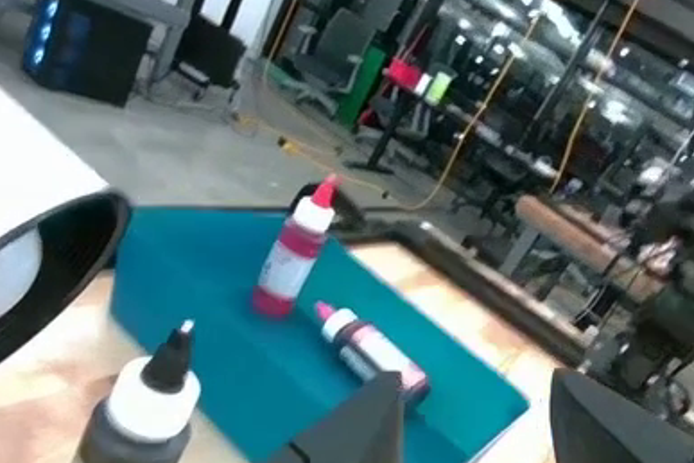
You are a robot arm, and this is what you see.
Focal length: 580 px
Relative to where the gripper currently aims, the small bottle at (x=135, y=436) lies 11 cm to the left and 5 cm down.
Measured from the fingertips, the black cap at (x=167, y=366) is 13 cm away.
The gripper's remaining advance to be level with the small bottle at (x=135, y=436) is 7 cm.
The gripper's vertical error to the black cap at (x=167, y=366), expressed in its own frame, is 3 cm down.
